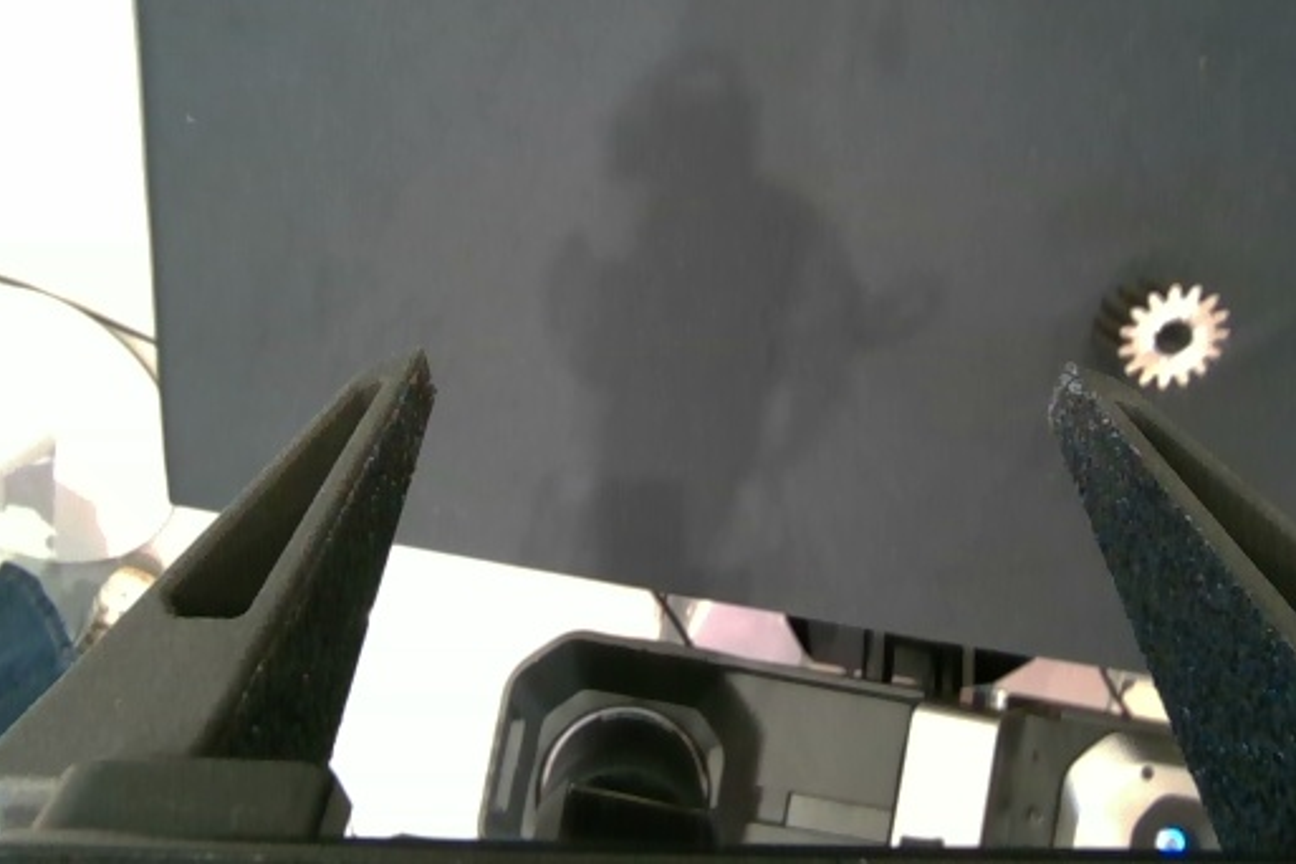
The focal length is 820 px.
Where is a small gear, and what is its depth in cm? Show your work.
Position in the image: (1170, 337)
Endpoints: (1116, 345), (1226, 327)
Size in pixels = sqrt((1226 - 1116)^2 + (345 - 327)^2) = 111 px
Real size ≈ 4.4 cm
Depth = focal length * real size / size in pixels = 820 * 4.4 / 111 = 32.5 cm
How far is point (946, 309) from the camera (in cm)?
34.8
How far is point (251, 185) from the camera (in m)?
0.34
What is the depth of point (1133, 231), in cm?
33.3
